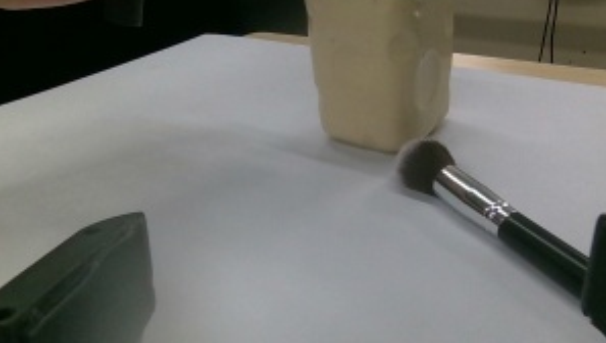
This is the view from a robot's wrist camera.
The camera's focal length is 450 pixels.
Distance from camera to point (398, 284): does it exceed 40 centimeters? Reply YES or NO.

NO

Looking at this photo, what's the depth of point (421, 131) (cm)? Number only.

30.9

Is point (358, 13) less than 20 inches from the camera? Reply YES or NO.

YES

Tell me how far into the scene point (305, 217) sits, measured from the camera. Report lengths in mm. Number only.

267

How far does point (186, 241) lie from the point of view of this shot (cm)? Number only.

26.4

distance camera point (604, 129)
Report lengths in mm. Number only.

303

